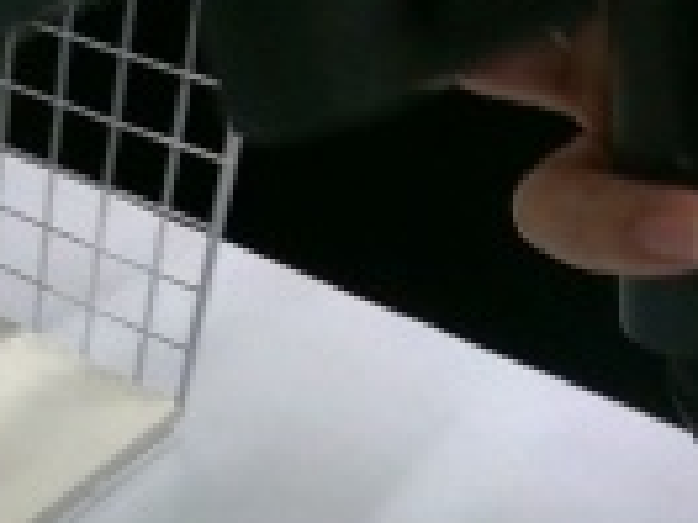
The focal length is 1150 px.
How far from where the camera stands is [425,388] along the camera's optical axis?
1.731 ft

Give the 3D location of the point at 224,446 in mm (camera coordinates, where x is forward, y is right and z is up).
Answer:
(447, -48, -72)

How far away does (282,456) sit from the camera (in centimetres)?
45.2

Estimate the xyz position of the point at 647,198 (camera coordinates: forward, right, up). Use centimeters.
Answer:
(20.5, 4.7, 1.0)

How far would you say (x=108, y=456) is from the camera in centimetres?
39.9

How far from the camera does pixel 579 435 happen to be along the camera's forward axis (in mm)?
521

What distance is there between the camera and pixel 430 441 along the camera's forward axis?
1.606ft

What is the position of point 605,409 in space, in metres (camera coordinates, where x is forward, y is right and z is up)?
(0.546, 0.111, -0.068)

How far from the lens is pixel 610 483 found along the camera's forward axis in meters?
0.493

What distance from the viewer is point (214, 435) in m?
0.453

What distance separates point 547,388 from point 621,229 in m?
0.355

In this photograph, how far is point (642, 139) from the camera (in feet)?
0.666

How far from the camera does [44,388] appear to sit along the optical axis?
42.5 centimetres
